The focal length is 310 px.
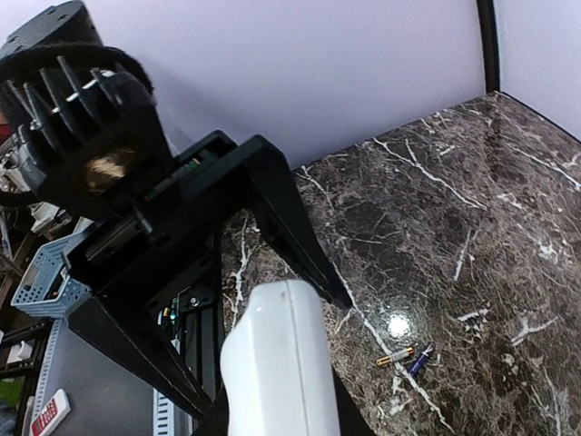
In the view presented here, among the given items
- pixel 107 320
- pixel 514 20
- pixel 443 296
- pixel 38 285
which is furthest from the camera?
pixel 38 285

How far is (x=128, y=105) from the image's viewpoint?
0.06m

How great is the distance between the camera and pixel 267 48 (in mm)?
522

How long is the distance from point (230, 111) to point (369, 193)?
314 mm

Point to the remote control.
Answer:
[277,364]

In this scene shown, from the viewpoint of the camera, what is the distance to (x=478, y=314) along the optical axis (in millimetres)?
302

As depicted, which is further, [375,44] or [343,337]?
[375,44]

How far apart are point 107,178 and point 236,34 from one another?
521mm

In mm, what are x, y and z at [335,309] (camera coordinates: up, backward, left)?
(-118, -390, -69)

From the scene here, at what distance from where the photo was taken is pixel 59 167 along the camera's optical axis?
6.1cm

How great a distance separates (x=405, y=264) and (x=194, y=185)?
340 mm

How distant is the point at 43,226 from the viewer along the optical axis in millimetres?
1024

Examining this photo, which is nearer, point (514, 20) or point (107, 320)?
point (107, 320)

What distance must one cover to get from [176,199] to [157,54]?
19.74 inches

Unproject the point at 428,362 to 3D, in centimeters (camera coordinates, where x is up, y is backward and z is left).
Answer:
(-15.9, -29.3, -16.1)

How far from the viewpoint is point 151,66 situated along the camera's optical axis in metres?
0.50

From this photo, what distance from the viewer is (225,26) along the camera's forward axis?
1.582 feet

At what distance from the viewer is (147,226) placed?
0.399 feet
